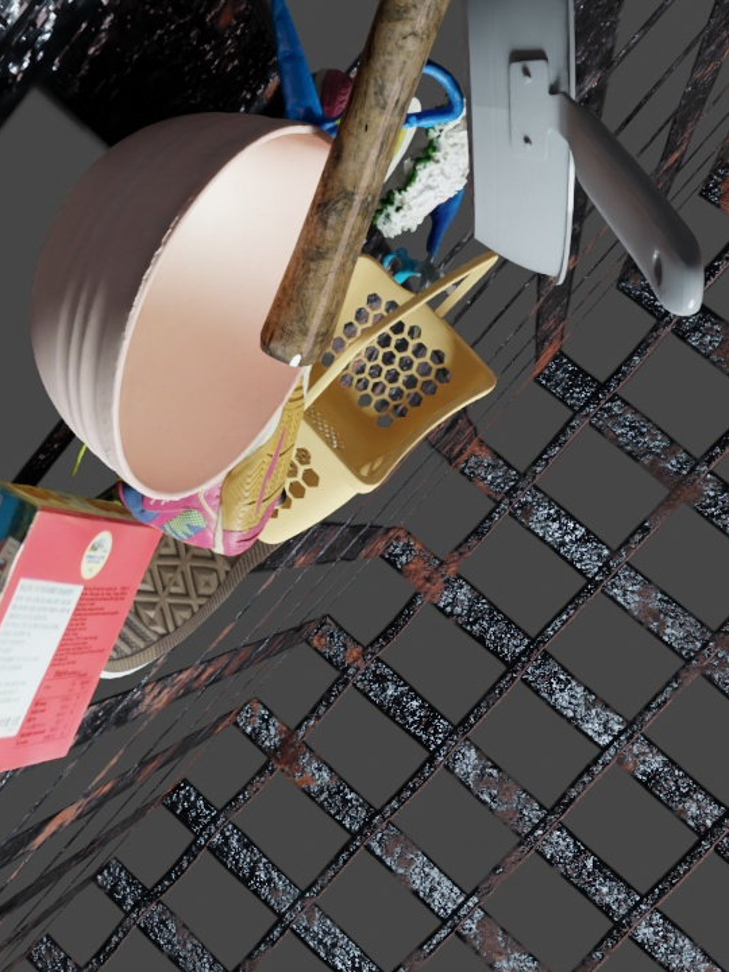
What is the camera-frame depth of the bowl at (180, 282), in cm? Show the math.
Opposite edges: (182, 116), (182, 496)
True size parallel to the image plane ≈ 14.5 cm
Size in the image = 496 − 116 = 380 px
Focal length ≈ 1240 px
Distance = focal length × true size ÷ size in the image = 1240 × 14.5 ÷ 380 = 47.3 cm
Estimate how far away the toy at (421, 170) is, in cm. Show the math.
Opposite edges: (373, 225), (469, 140)
True size parallel to the image plane ≈ 7.9 cm
Size in the image = √((469 − 373)² + (225 − 140)²) = 128 px
Distance = focal length × true size ÷ size in the image = 1240 × 7.9 ÷ 128 = 76.5 cm
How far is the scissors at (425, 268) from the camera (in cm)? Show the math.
Opposite edges: (386, 269), (464, 195)
True size parallel to the image plane ≈ 7.3 cm
Size in the image = √((464 − 386)² + (269 − 195)²) = 108 px
Distance = focal length × true size ÷ size in the image = 1240 × 7.3 ÷ 108 = 83.8 cm
